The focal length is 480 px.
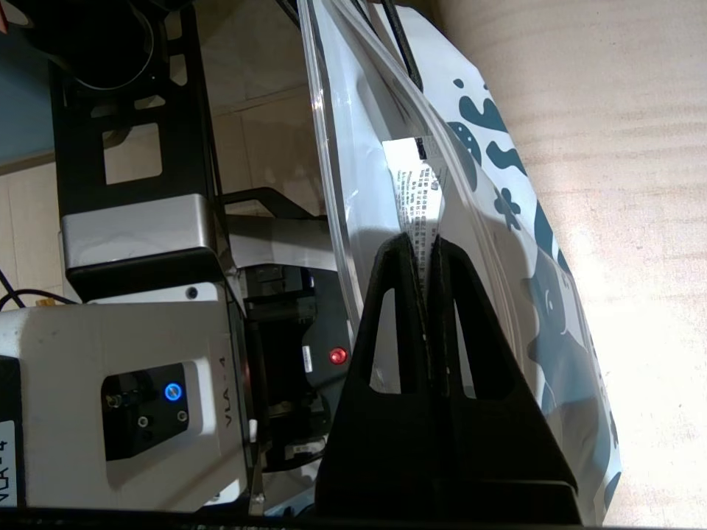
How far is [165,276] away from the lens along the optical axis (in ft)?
1.521

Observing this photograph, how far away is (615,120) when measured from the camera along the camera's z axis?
22.1 cm

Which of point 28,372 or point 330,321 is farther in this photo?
point 330,321

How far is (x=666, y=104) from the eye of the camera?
0.217m

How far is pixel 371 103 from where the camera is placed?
11.7 cm

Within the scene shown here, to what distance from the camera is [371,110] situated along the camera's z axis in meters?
0.117

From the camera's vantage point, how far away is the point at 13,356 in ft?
0.694

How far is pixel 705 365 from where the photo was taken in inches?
7.95

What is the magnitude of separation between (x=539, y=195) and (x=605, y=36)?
0.283 ft

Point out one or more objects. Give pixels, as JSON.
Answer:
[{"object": "bag", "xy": [532, 286]}]

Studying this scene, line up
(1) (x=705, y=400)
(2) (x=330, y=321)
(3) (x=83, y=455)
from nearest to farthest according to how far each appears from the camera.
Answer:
(1) (x=705, y=400)
(3) (x=83, y=455)
(2) (x=330, y=321)

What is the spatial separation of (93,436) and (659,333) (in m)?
0.281

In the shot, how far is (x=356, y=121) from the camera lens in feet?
0.381

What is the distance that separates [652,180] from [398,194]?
16.9 cm

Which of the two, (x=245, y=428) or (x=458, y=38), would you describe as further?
(x=245, y=428)

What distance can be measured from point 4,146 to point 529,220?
1304mm

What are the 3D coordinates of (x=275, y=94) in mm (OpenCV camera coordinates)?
(-183, -405, 1131)

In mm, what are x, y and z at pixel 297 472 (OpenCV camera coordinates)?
(-86, 320, 738)
